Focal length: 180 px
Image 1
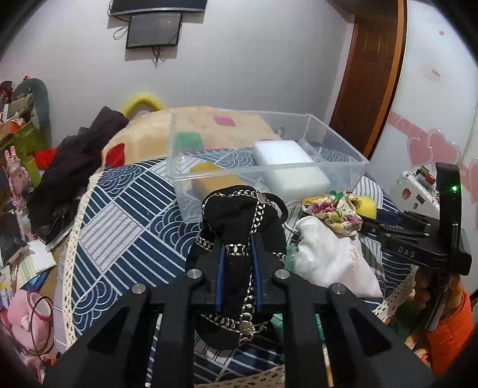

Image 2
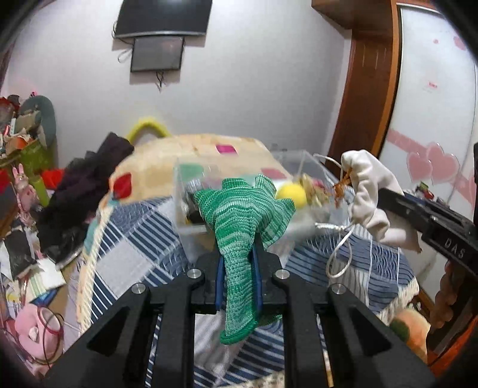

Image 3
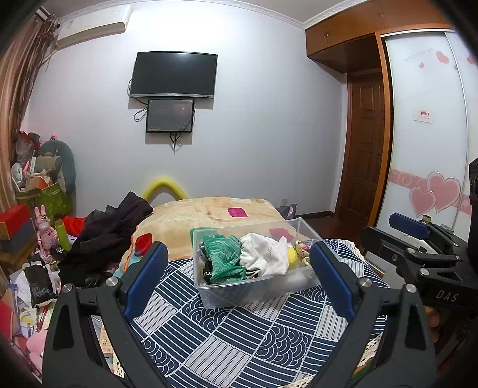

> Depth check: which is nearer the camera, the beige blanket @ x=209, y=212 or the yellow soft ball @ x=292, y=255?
The yellow soft ball
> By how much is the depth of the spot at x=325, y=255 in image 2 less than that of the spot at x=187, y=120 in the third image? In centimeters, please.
113.4 cm
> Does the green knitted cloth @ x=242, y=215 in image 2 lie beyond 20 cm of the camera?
No
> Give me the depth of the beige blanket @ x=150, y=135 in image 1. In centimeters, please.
49.8 cm
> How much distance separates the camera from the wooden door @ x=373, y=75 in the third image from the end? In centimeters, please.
126.4 cm
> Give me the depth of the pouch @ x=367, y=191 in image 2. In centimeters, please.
12.5 cm
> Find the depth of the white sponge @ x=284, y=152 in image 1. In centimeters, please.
27.1 cm
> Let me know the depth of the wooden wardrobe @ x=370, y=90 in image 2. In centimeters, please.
140.1 cm
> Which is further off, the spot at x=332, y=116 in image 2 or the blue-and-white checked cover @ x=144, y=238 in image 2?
The spot at x=332, y=116 in image 2
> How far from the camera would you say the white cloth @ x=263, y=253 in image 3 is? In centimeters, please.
31.1 cm
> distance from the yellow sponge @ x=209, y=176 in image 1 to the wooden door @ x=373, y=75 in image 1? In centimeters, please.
223.7 cm
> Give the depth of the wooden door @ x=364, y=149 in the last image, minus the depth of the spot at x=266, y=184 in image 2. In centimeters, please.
161.6 cm
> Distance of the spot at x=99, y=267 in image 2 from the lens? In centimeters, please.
18.8 cm
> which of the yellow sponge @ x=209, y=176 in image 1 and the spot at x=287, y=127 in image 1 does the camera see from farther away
The spot at x=287, y=127 in image 1
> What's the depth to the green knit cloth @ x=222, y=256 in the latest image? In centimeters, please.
28.9 cm
